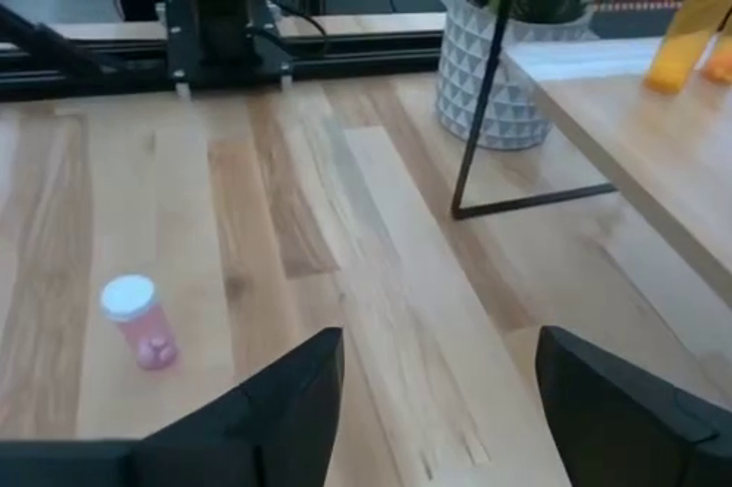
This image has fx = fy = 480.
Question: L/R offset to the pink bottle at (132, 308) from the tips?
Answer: Left 15.2 centimeters

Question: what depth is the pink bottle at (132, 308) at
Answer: 24.9 centimeters

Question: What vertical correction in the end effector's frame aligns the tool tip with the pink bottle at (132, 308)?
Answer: Down 5.2 centimeters

